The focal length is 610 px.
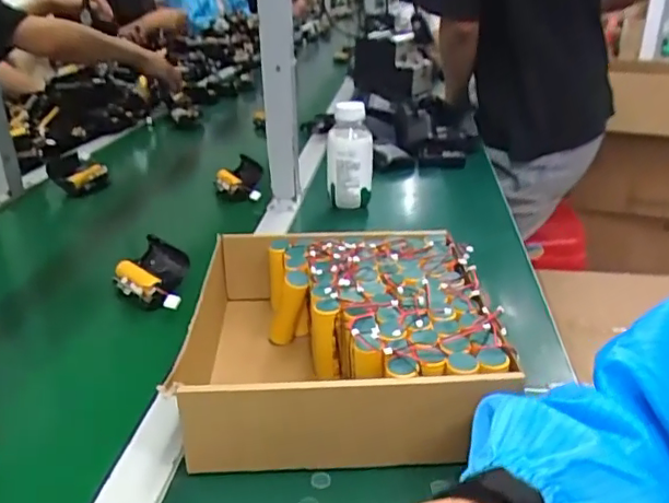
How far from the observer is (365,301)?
0.476 meters

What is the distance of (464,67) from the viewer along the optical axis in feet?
4.208

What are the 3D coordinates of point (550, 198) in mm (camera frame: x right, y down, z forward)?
(454, -111, 1277)

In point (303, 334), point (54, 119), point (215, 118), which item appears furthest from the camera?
point (215, 118)

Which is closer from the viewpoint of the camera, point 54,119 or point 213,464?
point 213,464

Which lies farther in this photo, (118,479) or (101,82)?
(101,82)

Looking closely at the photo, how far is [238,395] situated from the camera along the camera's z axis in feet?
1.260

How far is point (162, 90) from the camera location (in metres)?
1.676

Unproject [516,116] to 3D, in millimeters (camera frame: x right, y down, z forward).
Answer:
(371, -275, 1240)

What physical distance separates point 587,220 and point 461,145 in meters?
0.720

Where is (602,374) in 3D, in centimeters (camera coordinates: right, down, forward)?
(15.4, 7.1, 34.9)

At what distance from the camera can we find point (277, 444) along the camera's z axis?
0.402m

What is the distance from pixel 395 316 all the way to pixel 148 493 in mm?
208

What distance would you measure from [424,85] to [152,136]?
0.699 metres

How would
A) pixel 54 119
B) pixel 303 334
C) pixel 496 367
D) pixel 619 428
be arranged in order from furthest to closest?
pixel 54 119 → pixel 303 334 → pixel 496 367 → pixel 619 428

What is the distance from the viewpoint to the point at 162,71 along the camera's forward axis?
1.662 m

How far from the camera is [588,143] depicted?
1.264 meters

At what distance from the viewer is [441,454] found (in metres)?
0.415

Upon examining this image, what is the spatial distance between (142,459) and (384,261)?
0.251 metres

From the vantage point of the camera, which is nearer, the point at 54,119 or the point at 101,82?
the point at 54,119

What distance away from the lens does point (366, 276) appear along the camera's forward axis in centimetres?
51.6

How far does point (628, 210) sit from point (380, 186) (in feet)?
3.322

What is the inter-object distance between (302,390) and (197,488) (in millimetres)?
102
